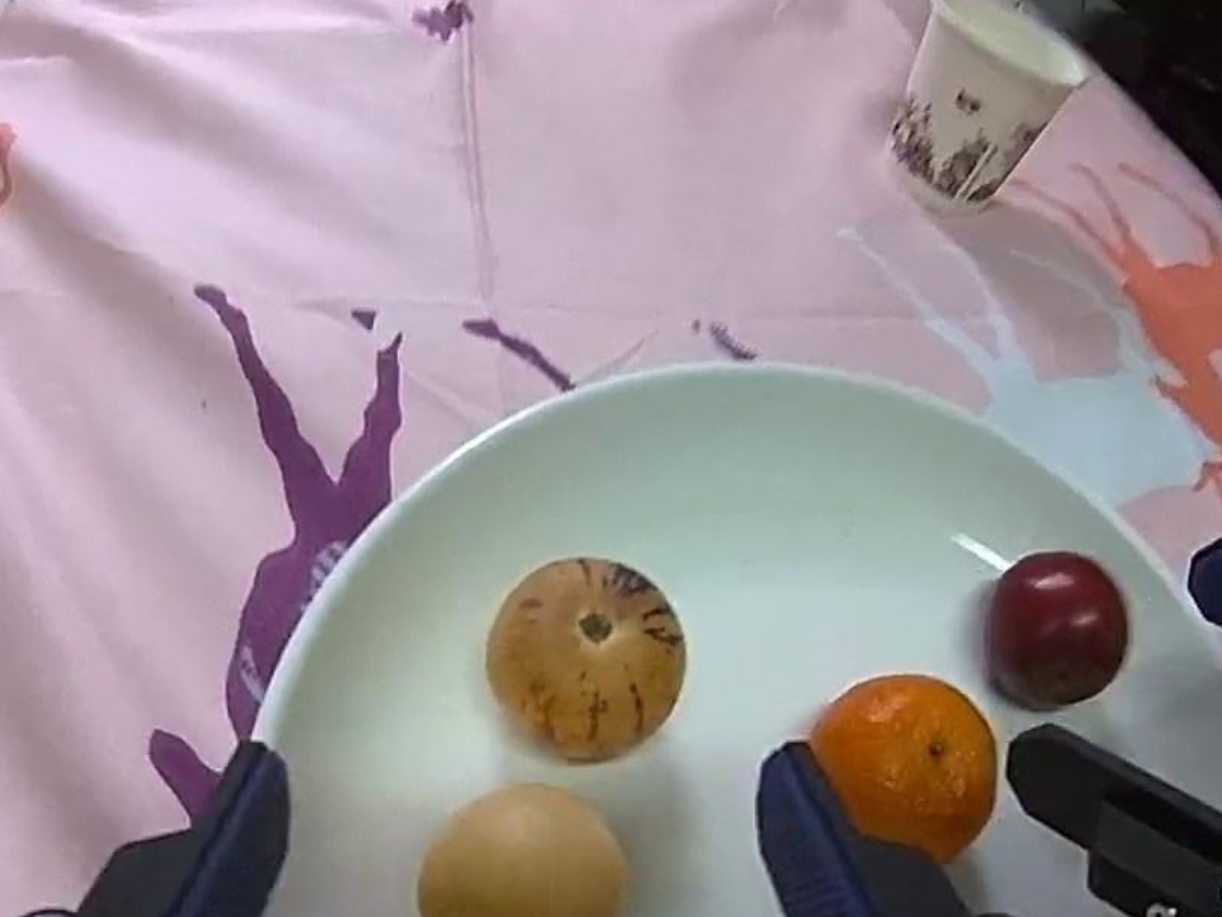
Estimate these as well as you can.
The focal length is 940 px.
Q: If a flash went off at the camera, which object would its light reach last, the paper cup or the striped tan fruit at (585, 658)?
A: the paper cup
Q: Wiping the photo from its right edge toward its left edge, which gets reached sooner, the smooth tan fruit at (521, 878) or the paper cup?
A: the paper cup
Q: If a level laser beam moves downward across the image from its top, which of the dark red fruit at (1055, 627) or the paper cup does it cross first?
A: the paper cup
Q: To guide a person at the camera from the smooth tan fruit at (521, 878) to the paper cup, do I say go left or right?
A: right
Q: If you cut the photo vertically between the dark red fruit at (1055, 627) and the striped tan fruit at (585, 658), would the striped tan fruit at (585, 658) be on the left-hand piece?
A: yes
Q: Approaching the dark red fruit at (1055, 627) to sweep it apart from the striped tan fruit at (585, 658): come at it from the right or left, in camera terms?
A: left
